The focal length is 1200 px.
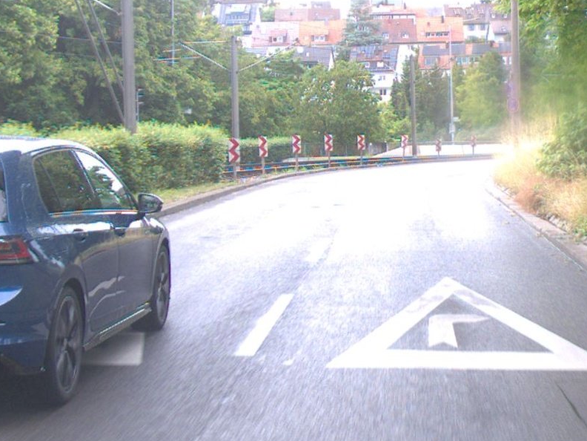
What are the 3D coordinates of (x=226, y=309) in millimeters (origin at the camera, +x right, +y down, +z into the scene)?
(-586, 754, 10899)

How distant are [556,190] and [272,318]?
1035 cm

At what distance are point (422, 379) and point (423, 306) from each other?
11.0ft

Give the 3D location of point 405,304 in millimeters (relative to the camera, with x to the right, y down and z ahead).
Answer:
(1031, 737, 11119)

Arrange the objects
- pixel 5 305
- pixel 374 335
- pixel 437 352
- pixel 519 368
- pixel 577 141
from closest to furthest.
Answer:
1. pixel 5 305
2. pixel 519 368
3. pixel 437 352
4. pixel 374 335
5. pixel 577 141

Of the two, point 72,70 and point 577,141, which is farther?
point 72,70

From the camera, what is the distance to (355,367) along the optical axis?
8239 mm

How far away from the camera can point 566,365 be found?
26.8ft

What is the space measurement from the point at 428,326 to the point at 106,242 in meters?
3.18

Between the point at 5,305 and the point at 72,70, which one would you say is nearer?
the point at 5,305

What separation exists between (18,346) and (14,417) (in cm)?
32

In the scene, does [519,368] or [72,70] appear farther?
[72,70]

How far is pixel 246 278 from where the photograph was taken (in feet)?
43.1

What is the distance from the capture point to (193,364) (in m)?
8.50

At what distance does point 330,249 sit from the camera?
1670 centimetres

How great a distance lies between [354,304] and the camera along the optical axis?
1136 cm

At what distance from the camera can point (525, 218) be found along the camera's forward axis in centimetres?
2108

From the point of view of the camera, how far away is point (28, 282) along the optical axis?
20.6ft

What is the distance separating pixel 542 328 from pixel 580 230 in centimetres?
700

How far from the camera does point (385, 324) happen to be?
1009 cm

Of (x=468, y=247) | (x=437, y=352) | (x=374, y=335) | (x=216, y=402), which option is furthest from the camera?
(x=468, y=247)

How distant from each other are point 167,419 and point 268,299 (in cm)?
471

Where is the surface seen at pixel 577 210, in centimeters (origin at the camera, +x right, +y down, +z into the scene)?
(419, -12, 1737)
